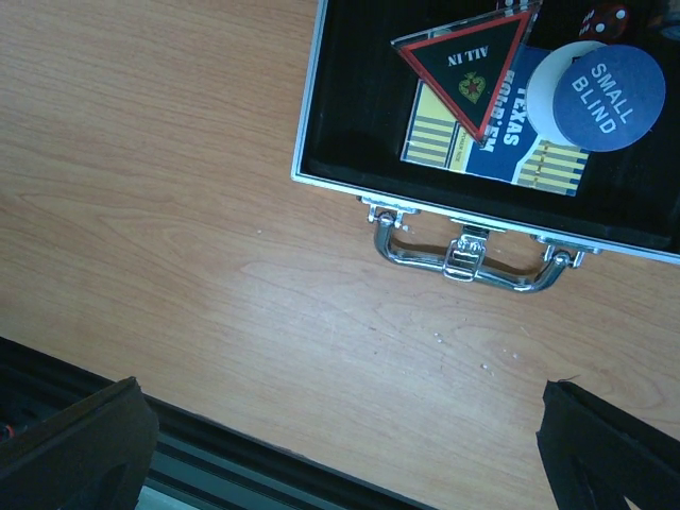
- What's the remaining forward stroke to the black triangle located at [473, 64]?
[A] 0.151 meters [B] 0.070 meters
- [A]
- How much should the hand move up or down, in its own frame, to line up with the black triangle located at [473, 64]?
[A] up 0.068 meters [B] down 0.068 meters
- [A]
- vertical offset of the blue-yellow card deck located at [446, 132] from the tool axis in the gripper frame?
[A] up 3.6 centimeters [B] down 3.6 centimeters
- [A]
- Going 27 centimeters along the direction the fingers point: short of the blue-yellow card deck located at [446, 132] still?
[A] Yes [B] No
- [B]
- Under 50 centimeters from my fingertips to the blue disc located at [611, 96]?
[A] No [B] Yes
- [B]
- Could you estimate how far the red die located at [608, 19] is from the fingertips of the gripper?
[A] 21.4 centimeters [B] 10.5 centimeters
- [A]
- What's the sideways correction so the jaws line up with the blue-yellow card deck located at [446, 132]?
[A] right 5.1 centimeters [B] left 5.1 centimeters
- [A]
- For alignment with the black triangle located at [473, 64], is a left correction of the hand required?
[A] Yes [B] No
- [B]
